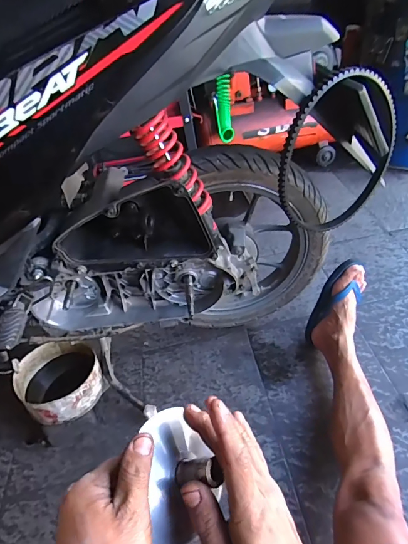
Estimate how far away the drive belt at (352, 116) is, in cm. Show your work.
Opposite edges: (373, 70), (299, 226)
True span ≈ 31.2 cm
Apparent span = √((373 - 299)² + (226 - 70)²) = 173 px
Focal length ≈ 360 px
Depth = focal length × true span / apparent span = 360 × 31.2 / 173 = 64.9 cm
